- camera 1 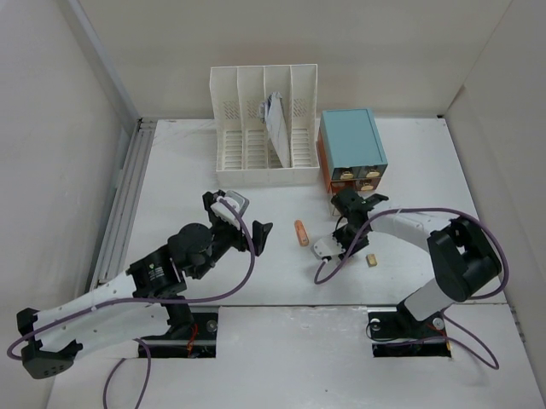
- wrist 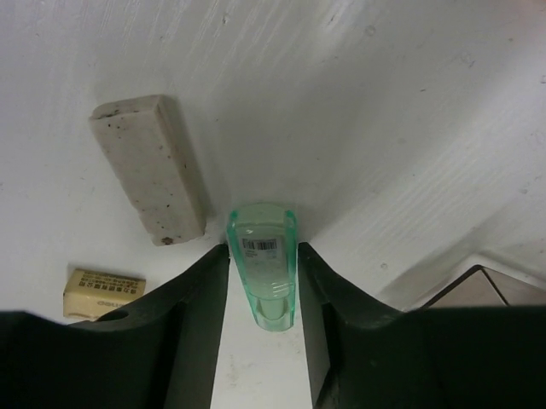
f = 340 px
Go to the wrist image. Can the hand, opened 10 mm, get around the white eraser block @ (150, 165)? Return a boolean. False
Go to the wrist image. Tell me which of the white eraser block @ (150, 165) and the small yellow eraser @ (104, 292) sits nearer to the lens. The white eraser block.
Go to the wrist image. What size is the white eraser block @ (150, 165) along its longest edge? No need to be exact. 55 mm.
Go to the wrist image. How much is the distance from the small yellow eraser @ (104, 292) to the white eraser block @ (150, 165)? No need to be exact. 76 mm.
